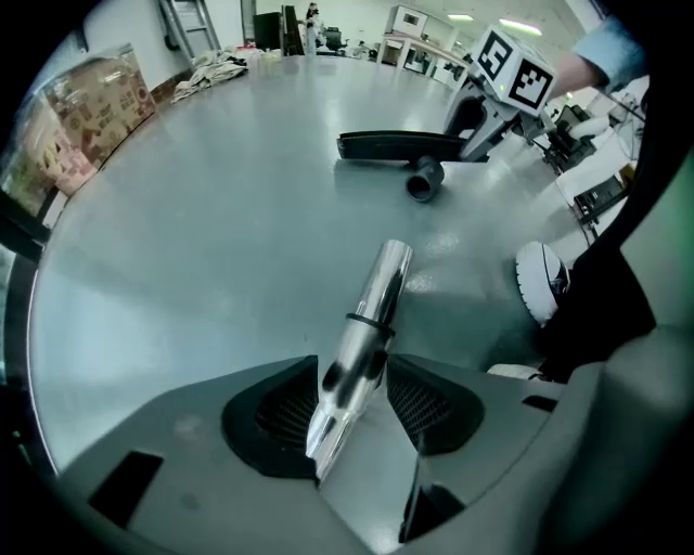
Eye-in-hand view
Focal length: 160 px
range to the chrome wand seen at <369, 326>	11 centimeters
viewer distance to the point at <441, 163>	24 centimeters
the point at <364, 321> z distance from camera	11 centimeters
the point at <458, 309> z distance from camera	17 centimeters
the point at <485, 332> depth estimate	17 centimeters
estimated depth of the point at <412, 336>	15 centimeters
distance from camera to the point at <275, 344>	14 centimeters
the point at <415, 211> depth from viewpoint	20 centimeters
